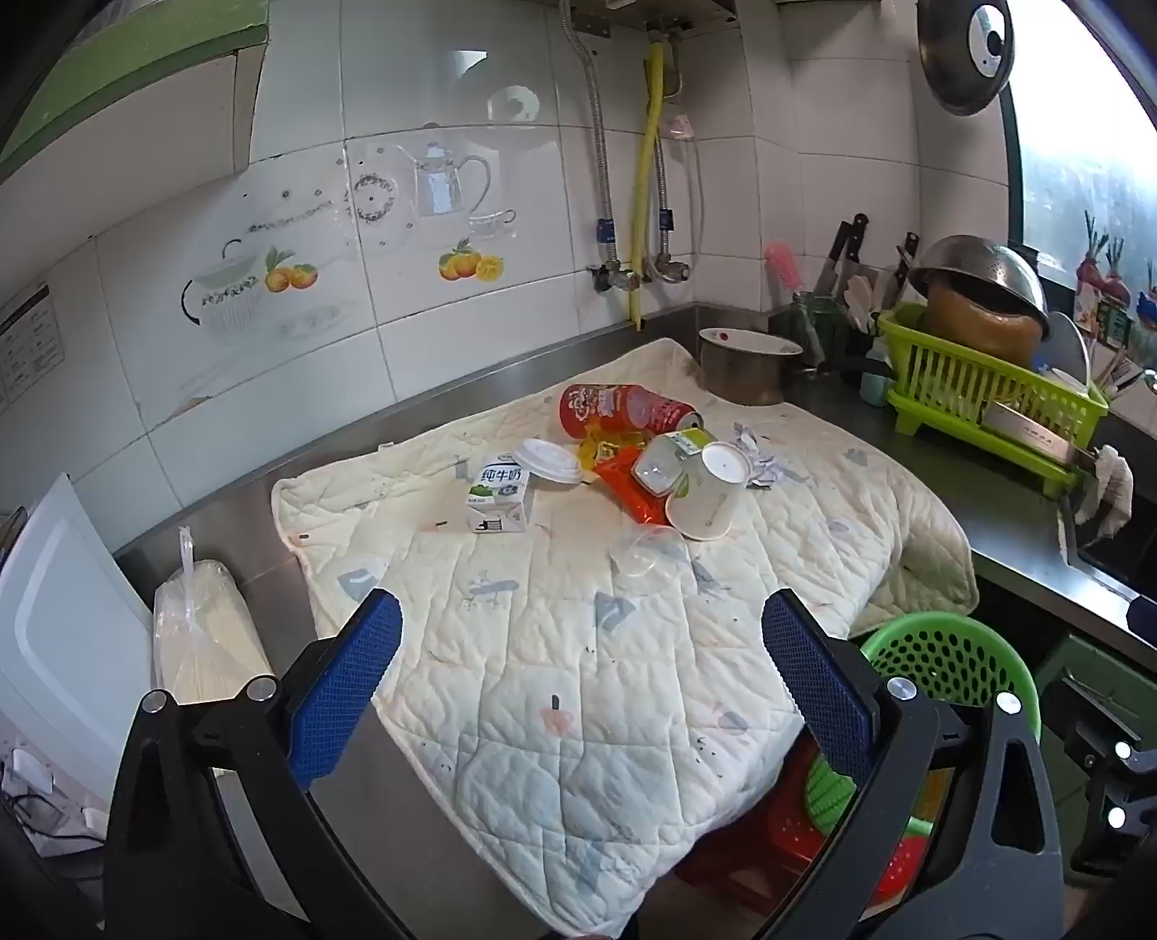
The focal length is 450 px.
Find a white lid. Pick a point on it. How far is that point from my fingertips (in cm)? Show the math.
Where the fingertips would meet: at (581, 583), depth ≈ 13.1 cm
White lid: at (551, 460), depth ≈ 52.1 cm
Forward = object depth - fingertip depth = 52.1 - 13.1 = 39.0 cm
Right of the fingertips ≈ -3.6 cm
Down from the fingertips ≈ -4.2 cm
Distance = √(forward² + right² + down²) = √(39.0² + (-3.6)² + (-4.2)²) = 39.4 cm
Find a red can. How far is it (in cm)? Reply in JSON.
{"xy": [625, 411], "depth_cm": 54.0}
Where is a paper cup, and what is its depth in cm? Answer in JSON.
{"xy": [709, 495], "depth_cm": 40.5}
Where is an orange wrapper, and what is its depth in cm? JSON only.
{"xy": [628, 481], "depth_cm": 47.6}
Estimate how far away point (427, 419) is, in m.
0.564
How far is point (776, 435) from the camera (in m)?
0.601
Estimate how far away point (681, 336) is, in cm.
86.2
